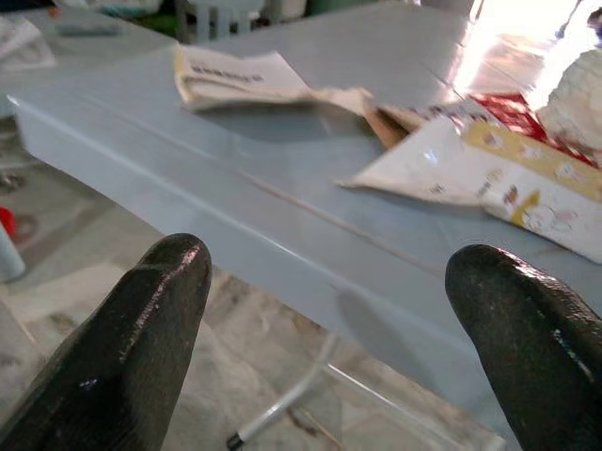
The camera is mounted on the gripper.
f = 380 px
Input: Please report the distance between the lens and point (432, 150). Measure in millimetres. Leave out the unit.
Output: 233
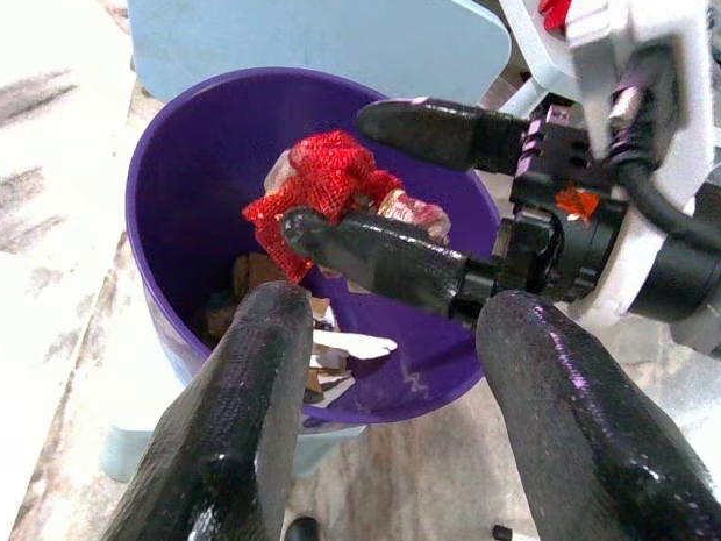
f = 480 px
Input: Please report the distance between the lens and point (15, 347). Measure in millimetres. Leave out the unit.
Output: 713
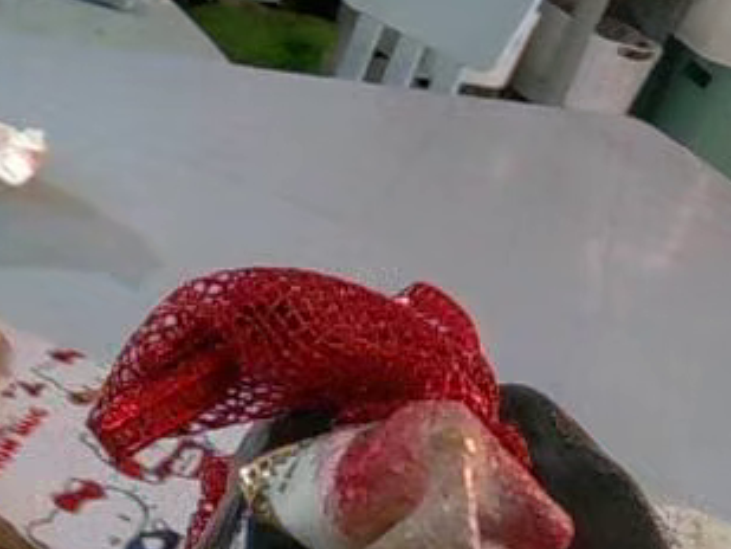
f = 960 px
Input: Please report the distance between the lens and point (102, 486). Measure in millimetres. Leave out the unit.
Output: 220
